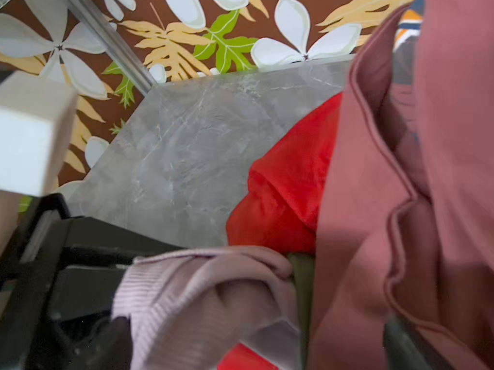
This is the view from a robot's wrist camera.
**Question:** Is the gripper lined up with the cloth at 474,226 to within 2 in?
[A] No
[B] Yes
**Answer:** [A]

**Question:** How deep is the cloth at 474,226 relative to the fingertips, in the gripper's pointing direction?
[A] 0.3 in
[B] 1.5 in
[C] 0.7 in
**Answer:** [B]

